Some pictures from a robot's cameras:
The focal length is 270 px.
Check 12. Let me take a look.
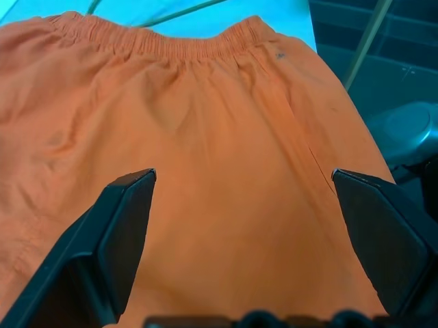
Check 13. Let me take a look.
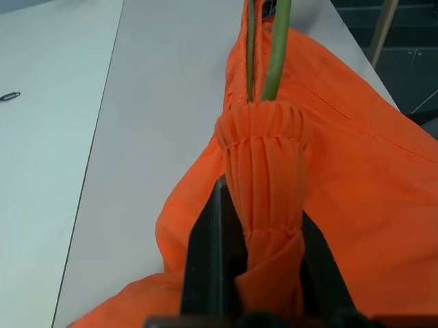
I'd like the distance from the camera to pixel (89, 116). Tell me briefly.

Approximately 398 millimetres.

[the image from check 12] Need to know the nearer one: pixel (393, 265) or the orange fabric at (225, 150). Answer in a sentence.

That's pixel (393, 265).

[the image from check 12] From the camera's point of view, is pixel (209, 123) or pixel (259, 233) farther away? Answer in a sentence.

Pixel (209, 123) is further.

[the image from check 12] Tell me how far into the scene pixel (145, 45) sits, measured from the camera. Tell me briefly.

Somewhere near 270 millimetres.

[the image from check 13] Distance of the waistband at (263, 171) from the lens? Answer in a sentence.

That's 61 millimetres.

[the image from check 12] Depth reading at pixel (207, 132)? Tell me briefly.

Looks like 204 millimetres.

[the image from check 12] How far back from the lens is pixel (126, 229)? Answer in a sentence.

It's about 74 millimetres away.

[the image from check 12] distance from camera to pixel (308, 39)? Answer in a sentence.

The camera is 286 millimetres from pixel (308, 39).

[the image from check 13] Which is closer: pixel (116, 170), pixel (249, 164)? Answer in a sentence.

Pretty sure it's pixel (249, 164).

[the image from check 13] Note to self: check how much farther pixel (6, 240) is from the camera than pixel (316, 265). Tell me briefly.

Close to 249 millimetres.

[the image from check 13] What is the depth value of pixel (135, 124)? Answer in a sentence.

Its depth is about 367 millimetres.

